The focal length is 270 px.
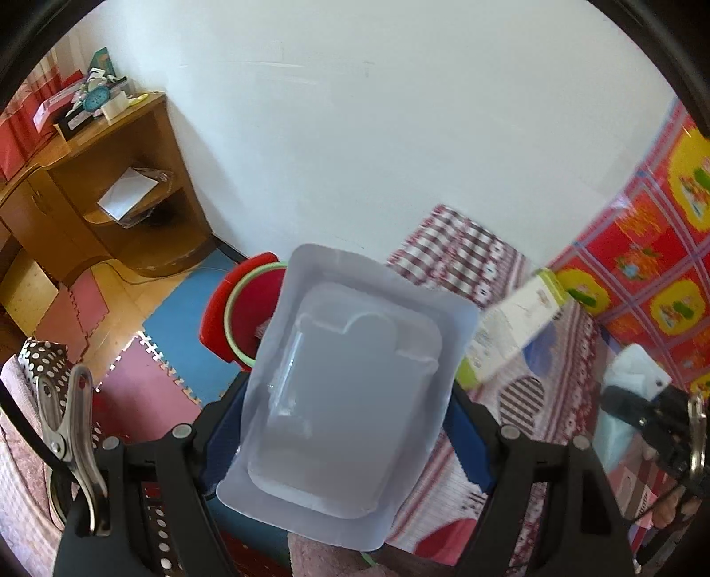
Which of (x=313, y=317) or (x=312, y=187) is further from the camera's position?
(x=312, y=187)

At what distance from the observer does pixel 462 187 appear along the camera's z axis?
0.324m

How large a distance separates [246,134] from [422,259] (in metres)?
0.468

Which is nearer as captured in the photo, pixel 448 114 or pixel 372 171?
pixel 448 114

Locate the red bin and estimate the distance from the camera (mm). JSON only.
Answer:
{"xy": [249, 320], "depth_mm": 657}

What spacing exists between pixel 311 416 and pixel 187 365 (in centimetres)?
108.4

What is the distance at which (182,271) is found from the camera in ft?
3.712

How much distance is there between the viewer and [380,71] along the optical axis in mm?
248

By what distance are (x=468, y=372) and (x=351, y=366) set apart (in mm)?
171

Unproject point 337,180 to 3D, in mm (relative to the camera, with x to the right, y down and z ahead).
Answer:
(-12, -222, 457)

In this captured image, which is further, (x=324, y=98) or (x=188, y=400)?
(x=188, y=400)

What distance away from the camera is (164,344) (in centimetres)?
97.6

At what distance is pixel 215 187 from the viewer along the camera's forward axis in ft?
2.453

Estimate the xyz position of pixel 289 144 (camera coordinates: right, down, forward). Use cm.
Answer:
(-10.1, -30.0, 44.2)

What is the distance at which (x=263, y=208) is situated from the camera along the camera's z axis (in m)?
0.682

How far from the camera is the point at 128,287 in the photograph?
3.523ft

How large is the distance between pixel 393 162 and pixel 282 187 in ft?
0.978

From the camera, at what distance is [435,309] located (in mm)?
102

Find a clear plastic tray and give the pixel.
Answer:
(346, 391)
